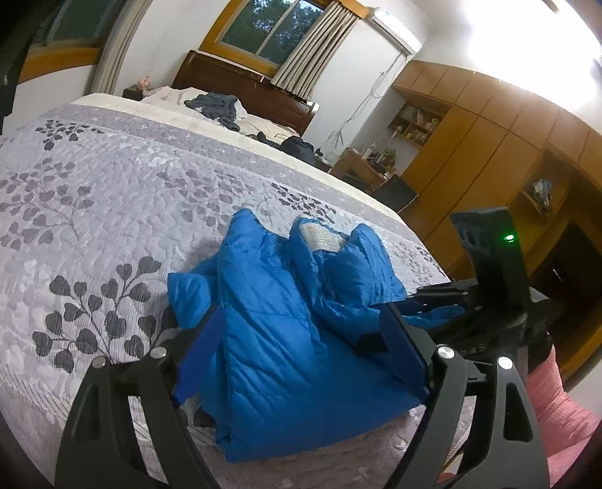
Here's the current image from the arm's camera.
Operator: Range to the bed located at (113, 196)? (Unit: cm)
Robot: 20.3
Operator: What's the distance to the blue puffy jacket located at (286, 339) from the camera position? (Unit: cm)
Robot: 14.7
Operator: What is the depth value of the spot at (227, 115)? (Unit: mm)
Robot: 1716
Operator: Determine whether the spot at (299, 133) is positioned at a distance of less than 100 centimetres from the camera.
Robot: no
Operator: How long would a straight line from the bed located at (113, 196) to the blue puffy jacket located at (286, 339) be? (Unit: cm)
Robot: 25.4
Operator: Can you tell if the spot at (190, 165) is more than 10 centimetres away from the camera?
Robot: yes
